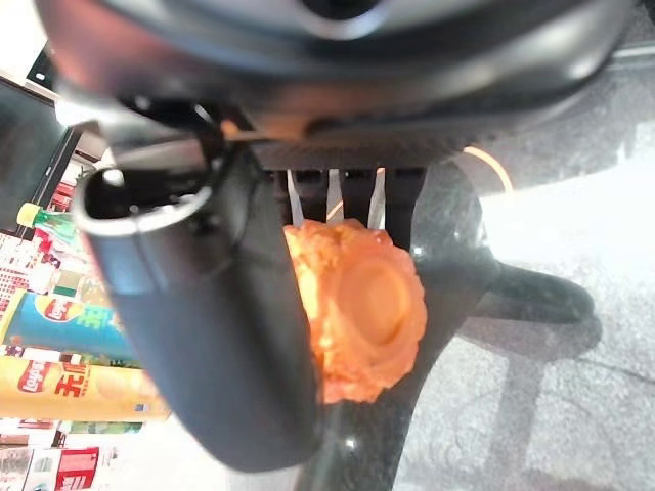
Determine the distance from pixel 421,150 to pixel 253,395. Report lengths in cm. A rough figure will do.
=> About 7 cm apart.
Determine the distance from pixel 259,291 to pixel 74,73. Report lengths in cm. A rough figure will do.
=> About 5 cm apart.
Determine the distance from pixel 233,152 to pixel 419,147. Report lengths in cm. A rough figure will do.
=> About 4 cm apart.
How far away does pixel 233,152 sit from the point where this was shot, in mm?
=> 61 mm from the camera.
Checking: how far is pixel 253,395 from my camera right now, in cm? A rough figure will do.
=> Maybe 7 cm.
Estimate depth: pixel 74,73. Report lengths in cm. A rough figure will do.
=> Around 5 cm.
